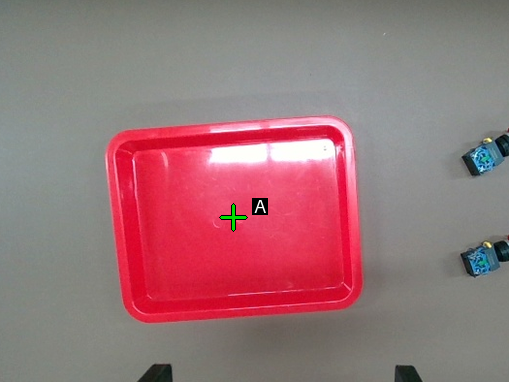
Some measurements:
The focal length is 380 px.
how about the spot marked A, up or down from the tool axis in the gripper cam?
up
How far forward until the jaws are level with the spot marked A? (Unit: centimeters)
37.9
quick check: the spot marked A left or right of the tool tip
left
